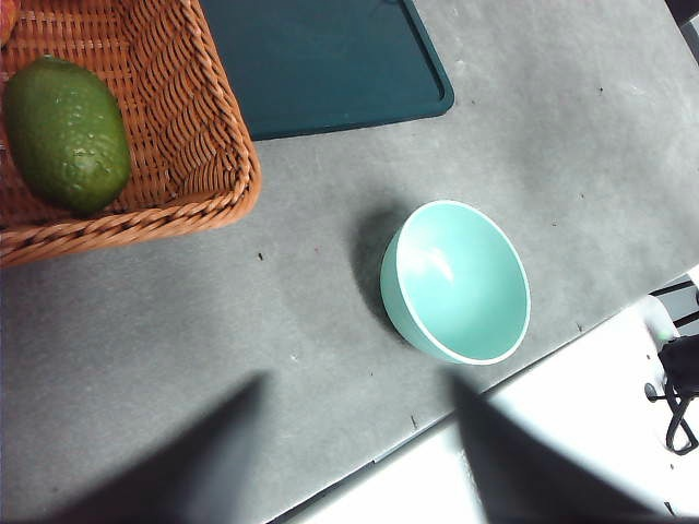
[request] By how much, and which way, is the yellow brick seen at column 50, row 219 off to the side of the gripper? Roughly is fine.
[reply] no yellow brick in view
[request] Work out how the tool tip must move in its own frame to touch the wicker basket seen at column 208, row 131. Roughly is fine.
[reply] 90 millimetres left, 40 millimetres up, 200 millimetres forward
